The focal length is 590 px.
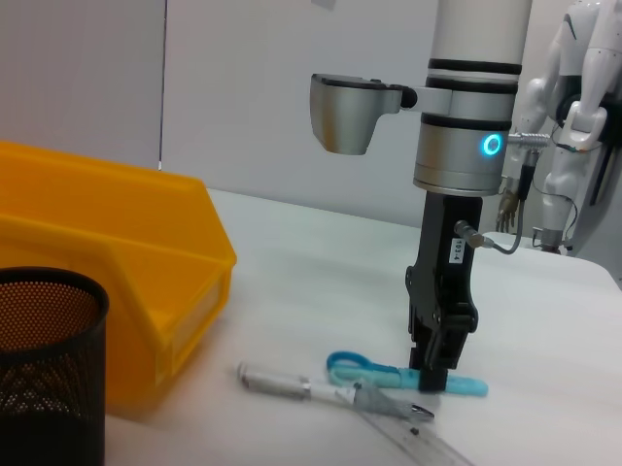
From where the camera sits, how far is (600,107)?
1694 mm

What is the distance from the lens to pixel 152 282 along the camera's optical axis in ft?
1.573

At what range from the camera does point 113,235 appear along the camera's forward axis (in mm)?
476

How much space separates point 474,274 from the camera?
663mm

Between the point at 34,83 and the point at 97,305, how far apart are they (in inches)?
18.37

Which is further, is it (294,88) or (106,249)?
(294,88)

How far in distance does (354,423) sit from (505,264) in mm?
377

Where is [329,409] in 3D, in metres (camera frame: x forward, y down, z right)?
(0.409, 0.120, 0.018)

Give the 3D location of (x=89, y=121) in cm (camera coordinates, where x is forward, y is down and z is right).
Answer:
(69.3, -13.2, -24.9)

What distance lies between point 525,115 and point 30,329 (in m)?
2.120

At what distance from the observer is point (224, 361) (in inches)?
17.53

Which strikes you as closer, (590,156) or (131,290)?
(131,290)

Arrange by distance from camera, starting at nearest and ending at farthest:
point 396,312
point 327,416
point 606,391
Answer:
point 327,416
point 606,391
point 396,312

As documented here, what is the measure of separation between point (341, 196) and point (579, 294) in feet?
1.033

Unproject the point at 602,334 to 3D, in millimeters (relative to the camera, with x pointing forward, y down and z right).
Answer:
(569, 95, 284)

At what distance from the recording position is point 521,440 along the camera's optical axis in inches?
15.99

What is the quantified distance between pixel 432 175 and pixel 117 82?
0.452 meters

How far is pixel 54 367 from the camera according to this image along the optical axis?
0.889 feet

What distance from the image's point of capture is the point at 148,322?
13.44 inches

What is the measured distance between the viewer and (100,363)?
0.992 feet

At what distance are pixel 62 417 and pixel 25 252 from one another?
10.8cm

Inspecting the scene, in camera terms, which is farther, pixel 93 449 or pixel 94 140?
pixel 94 140

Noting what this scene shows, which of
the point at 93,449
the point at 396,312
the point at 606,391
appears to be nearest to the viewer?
the point at 93,449
